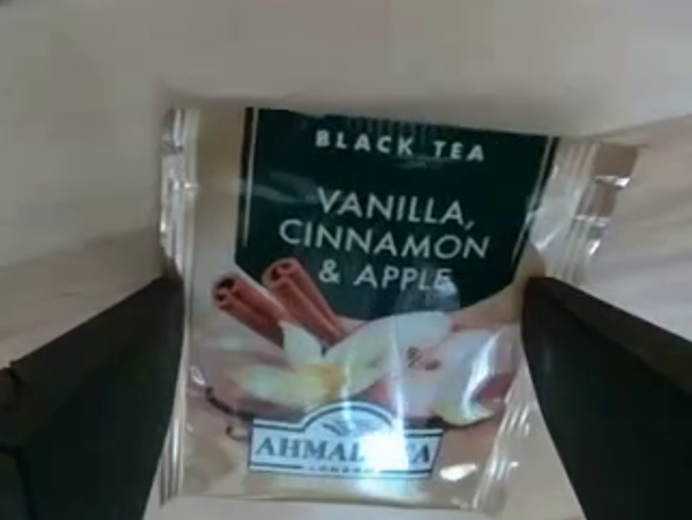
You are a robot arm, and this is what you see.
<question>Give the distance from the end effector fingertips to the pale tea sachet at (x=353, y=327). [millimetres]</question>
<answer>about 2 mm</answer>
